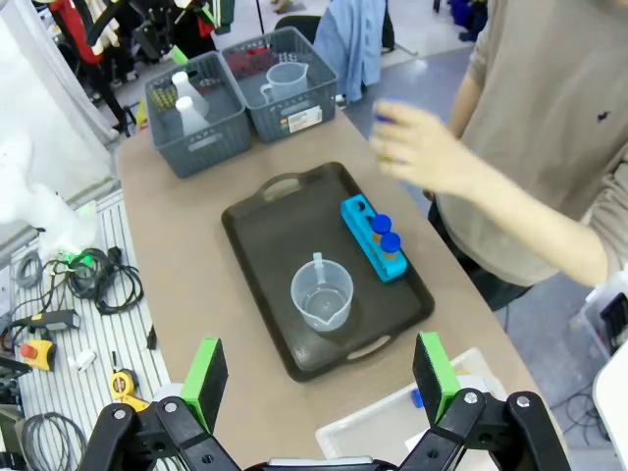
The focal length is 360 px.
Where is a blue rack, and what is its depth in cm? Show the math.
Location: (365, 231)
Endpoints: (349, 198), (397, 276)
Span in pixels = √((397 − 349)² + (276 − 198)²) = 92 px
True span ≈ 17.6 cm
Distance = focal length × true span ÷ span in pixels = 360 × 17.6 ÷ 92 = 68.9 cm
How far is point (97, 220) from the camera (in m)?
0.953
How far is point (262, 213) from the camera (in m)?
0.749
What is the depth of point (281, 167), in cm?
80.9
